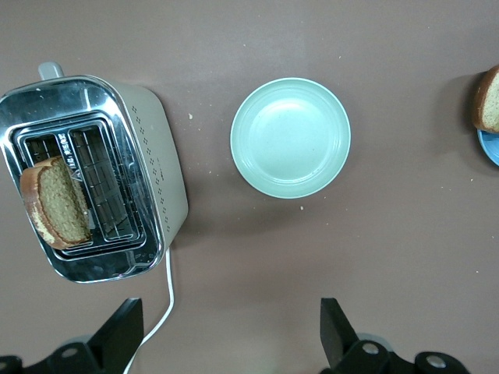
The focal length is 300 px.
**Question:** How far apart are the fingertips and the toaster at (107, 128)?
**Answer:** 26.5 centimetres

**Question:** depth from camera for the bread slice at (54, 199)
**Answer:** 33.7 centimetres

**Question:** Is the pale mint-green plate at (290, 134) positioned to the left or right of the gripper in this frame?
**Answer:** Right

**Question:** Where is the bread slice at (54, 199) left-right relative to the gripper fingers, and how far?
**Answer:** Left 21.2 centimetres

**Question:** How much further along its pointing direction must the tool tip go to reach the level of the pale mint-green plate?
**Answer:** 36.5 centimetres

